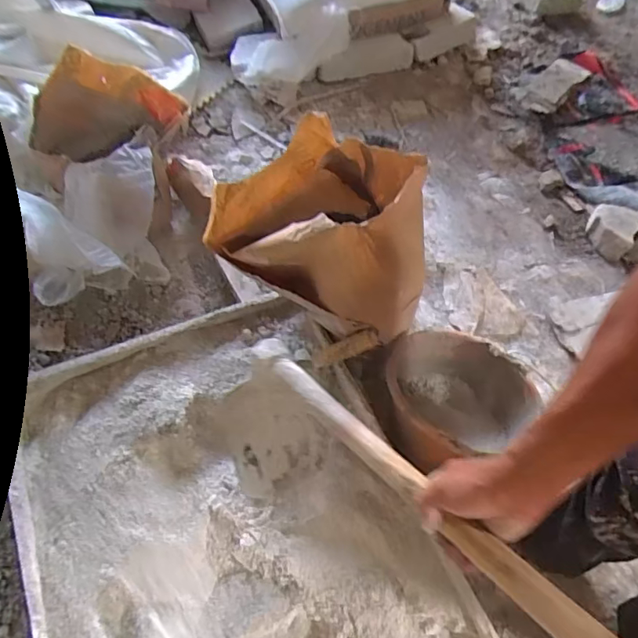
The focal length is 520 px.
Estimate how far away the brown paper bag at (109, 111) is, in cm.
126.1
